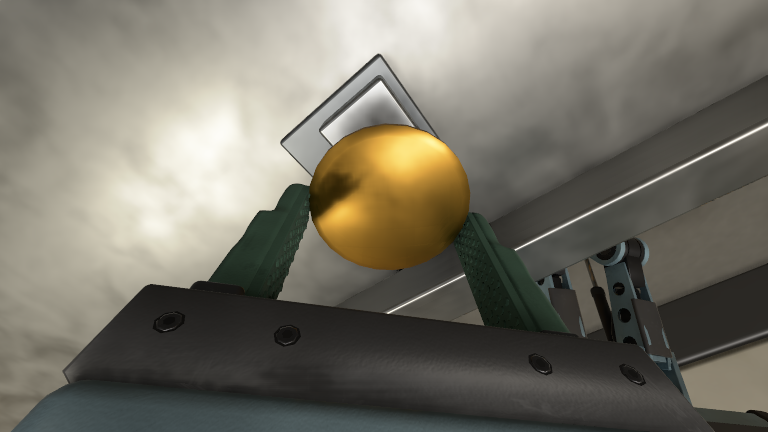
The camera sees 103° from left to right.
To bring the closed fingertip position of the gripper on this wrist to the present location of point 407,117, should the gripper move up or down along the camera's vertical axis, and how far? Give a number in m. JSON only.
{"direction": "up", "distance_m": 0.065}

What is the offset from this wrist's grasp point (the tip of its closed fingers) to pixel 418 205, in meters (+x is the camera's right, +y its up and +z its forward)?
(0.015, 0.005, -0.012)

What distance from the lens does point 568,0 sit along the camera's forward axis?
0.699 ft

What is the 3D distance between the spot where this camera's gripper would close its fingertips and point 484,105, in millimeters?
152

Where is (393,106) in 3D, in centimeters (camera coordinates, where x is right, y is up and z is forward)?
(0.6, 7.1, 19.9)

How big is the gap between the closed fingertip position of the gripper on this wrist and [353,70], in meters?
0.14

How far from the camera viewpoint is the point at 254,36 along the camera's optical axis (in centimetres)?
22.1

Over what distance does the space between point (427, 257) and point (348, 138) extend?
7.1 cm

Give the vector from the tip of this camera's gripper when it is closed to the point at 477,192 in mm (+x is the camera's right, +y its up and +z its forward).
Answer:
(86, 22, 132)

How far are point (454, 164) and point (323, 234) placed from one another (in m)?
0.07

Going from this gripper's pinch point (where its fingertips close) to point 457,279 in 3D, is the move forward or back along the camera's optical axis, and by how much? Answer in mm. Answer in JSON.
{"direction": "forward", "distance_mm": 118}

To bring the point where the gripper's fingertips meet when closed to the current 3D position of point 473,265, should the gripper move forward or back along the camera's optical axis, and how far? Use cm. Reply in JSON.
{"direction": "back", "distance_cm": 2.1}

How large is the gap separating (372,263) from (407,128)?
0.07m

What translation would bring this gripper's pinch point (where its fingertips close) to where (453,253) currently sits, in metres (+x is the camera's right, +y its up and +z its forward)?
(0.066, -0.036, 0.142)

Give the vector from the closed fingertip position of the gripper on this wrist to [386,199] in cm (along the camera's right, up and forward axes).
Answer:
(0.0, 0.8, -1.3)

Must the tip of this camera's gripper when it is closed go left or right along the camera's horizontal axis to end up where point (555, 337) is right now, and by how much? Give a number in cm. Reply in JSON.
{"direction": "right", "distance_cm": 3.8}

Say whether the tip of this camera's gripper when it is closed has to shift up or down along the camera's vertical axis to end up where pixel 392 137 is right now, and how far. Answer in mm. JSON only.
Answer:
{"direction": "up", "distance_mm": 32}

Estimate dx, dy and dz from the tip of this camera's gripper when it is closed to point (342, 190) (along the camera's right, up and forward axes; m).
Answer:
(-0.020, 0.011, -0.016)

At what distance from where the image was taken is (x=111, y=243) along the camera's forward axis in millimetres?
306

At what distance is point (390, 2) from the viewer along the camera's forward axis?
212 millimetres
